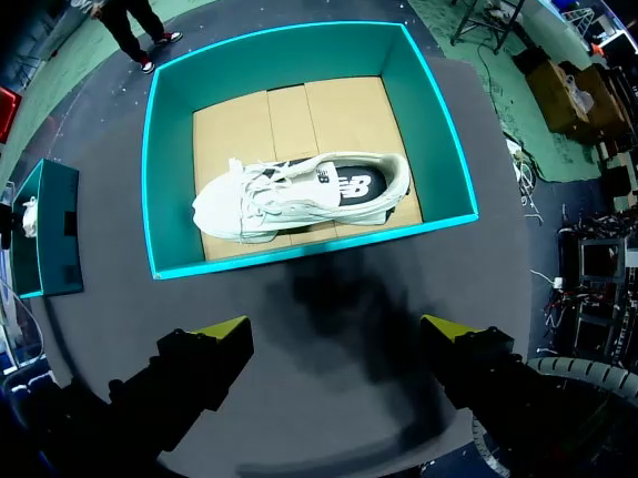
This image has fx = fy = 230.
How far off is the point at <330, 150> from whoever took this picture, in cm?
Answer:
35.1cm
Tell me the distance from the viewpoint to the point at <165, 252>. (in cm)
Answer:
23.6cm
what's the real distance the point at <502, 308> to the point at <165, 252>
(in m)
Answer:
0.584m
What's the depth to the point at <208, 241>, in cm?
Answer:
34.4cm
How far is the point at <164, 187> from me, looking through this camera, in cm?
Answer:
25.1cm
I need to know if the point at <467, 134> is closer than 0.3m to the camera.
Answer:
nope
